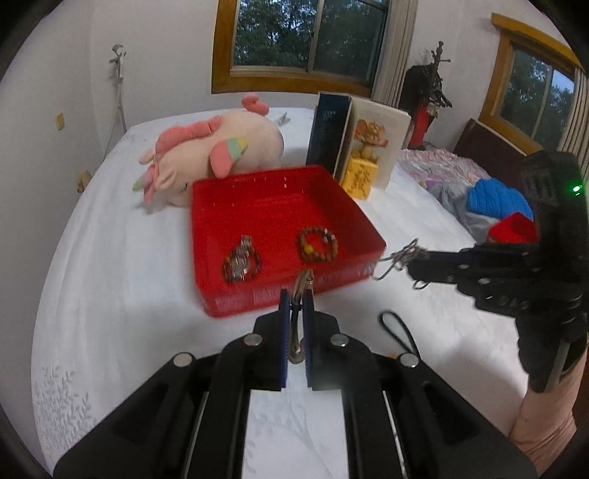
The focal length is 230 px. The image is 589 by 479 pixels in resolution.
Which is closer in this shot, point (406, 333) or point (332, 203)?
point (406, 333)

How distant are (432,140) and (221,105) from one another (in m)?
2.442

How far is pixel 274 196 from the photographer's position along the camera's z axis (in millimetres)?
444

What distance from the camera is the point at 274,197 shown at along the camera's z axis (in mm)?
446

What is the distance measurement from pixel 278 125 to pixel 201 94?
140.4cm

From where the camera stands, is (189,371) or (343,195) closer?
(189,371)

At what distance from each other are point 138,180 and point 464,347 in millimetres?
606

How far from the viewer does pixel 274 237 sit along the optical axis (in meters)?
0.376

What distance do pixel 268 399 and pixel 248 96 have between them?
1.628 feet

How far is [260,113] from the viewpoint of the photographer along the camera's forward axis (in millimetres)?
414

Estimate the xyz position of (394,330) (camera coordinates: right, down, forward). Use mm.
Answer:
(136, 121, 275)

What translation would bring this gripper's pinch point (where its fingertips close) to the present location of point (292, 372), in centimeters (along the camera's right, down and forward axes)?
(-0.3, 11.4, 9.9)

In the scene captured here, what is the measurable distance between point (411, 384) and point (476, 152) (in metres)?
2.803

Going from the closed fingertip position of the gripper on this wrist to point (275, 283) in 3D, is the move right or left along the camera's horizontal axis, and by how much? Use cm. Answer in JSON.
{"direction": "left", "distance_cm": 2.1}

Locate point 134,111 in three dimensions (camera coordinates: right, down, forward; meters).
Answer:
(-1.195, -0.975, 1.144)

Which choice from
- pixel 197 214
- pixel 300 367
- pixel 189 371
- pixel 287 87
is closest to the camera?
pixel 189 371

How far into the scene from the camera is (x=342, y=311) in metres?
0.292

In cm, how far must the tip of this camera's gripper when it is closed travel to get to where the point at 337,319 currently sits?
17.6

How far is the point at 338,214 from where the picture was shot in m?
0.396

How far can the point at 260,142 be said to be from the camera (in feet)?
1.322

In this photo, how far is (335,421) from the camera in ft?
0.623

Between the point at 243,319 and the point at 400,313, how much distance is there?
22.1cm

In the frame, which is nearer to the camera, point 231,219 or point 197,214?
point 197,214

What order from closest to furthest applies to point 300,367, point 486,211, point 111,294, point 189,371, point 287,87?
point 189,371
point 300,367
point 111,294
point 486,211
point 287,87

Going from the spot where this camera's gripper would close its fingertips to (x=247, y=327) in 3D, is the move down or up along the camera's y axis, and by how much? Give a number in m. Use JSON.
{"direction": "down", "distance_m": 0.070}

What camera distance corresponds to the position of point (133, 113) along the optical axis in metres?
1.155

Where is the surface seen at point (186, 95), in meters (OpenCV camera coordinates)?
(-0.813, -1.101, 1.284)
